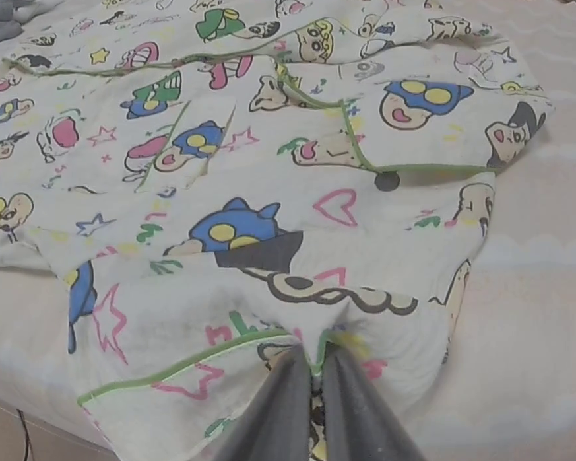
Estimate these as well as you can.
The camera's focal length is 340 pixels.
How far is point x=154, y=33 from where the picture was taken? 0.306 m
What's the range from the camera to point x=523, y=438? 0.115 m
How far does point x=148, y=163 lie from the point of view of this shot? 0.204 m
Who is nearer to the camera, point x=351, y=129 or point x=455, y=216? Point x=455, y=216
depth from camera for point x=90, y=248 0.146 m
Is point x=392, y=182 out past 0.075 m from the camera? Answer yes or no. Yes
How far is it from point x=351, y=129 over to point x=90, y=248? 0.144 m
